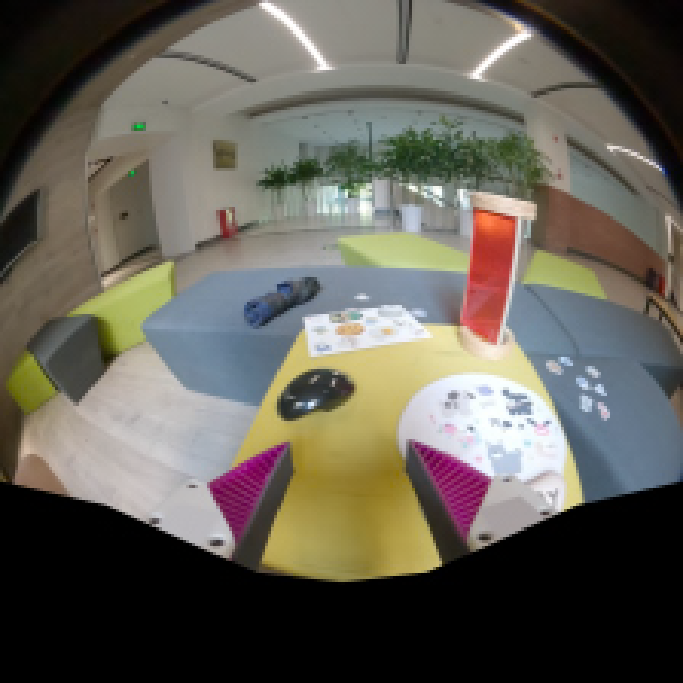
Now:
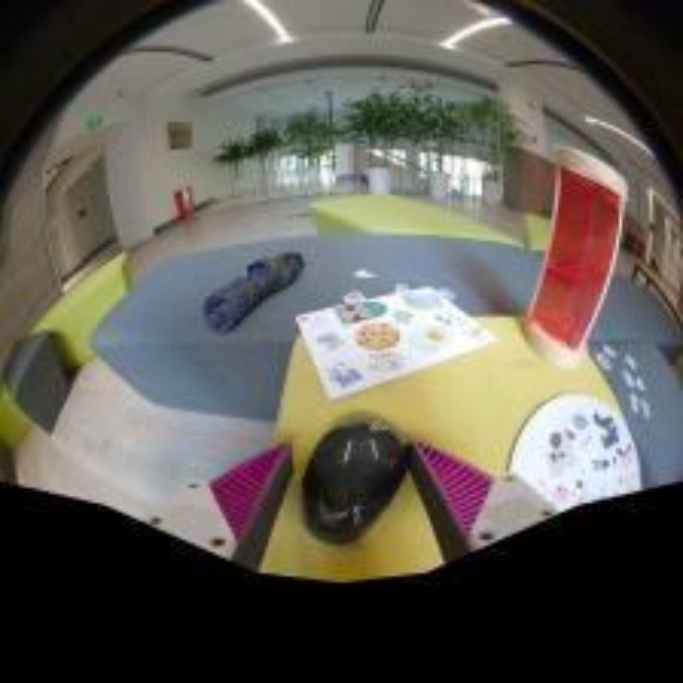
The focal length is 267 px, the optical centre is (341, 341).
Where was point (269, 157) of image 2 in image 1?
[311, 185]
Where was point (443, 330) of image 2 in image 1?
[393, 329]
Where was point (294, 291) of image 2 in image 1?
[309, 305]
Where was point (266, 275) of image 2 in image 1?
[290, 292]
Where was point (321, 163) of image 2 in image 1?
[361, 196]
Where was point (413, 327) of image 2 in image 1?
[375, 326]
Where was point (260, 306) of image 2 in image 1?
[284, 313]
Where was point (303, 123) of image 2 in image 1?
[343, 154]
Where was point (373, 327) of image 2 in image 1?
[349, 325]
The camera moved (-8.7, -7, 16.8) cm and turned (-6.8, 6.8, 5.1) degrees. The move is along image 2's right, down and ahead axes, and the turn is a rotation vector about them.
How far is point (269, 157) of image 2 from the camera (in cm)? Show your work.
Same point in image 1: (311, 185)
Lens distortion: too large to triangulate
Depth by eye ≈ 457.5 cm
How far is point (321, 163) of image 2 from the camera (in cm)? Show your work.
Same point in image 1: (361, 196)
Lens distortion: too large to triangulate
Depth by eye ≈ 460.1 cm
